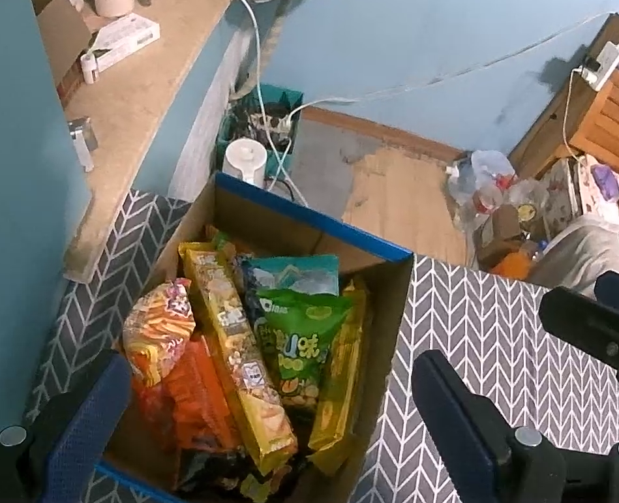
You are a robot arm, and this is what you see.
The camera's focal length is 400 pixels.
I want the depth gap: how far behind the herringbone-patterned table at (x=500, y=346) is pixel (x=440, y=137) (millimetres)? Reply in plain English. -> 1089 mm farther.
Camera-to-pixel (x=601, y=370) range (millimetres)? Reply in plain English. -> Roughly 524 mm from the viewpoint.
distance camera the blue-rimmed cardboard box at (x=376, y=255)
(Unit: millimetres) Reply in plain English. -> Around 418 mm.
From where this photo was taken, how far away is pixel (x=119, y=114) (millimetres)? Reply in plain English. -> It's about 495 mm away.
Could you estimate how far pixel (x=575, y=364) is from the camera (millimetres)? Reply in plain English. -> Approximately 517 mm.
